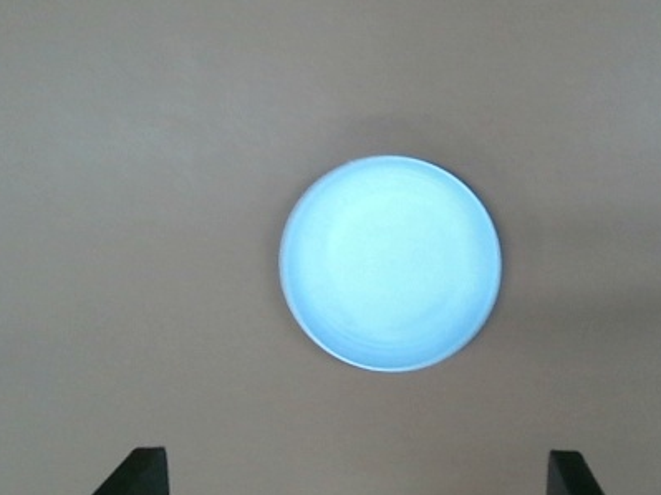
Give the fingertip-relative position of the blue plate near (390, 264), gripper frame. A rough figure will do. Answer in a sentence. Go 0 inches to the right, 0 inches up and 18 inches forward.
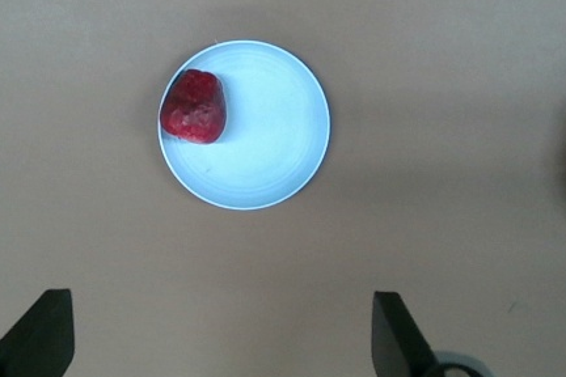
Give the fingertip-relative position of the apple near (193, 111), gripper frame. A rough figure will do. Answer in a sentence. Go 2 inches to the left, 2 inches up and 14 inches forward.
